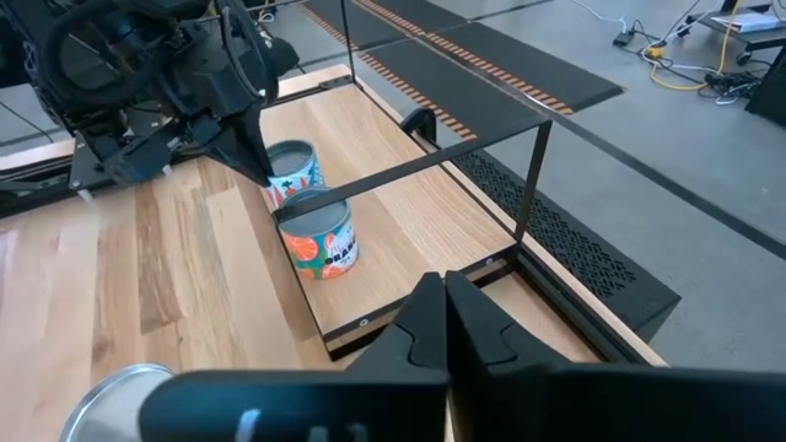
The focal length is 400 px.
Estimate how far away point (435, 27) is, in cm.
341.1
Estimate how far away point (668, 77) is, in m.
2.52
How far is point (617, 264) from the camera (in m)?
0.74
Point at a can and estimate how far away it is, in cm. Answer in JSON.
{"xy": [292, 155], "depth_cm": 40.9}
